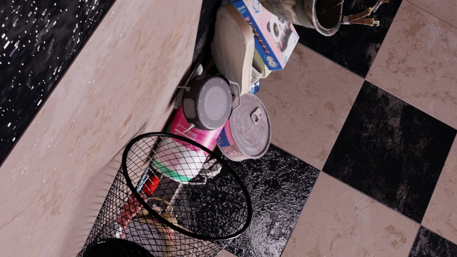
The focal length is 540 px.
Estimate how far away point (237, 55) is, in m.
0.87
